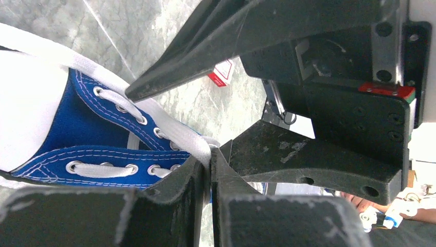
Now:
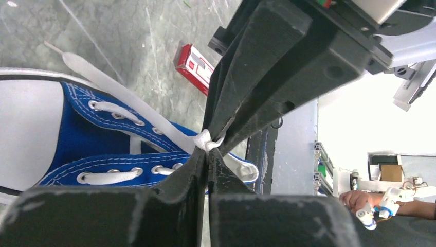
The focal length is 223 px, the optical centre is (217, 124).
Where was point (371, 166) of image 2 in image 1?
hidden
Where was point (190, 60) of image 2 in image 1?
hidden
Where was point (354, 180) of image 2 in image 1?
hidden
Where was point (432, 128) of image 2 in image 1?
out of view
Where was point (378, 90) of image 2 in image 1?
hidden
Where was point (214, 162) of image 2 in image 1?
on the gripper
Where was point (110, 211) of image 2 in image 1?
on the gripper
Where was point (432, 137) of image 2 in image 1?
out of view
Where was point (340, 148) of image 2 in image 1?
hidden
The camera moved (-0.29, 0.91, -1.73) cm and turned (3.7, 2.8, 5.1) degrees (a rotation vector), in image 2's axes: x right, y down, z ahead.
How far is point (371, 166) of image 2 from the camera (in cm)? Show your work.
Same point in image 1: hidden, so can't triangulate
Depth ≈ 223.3 cm
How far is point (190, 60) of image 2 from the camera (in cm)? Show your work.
Same point in image 1: hidden, so can't triangulate
Depth ≈ 28.0 cm
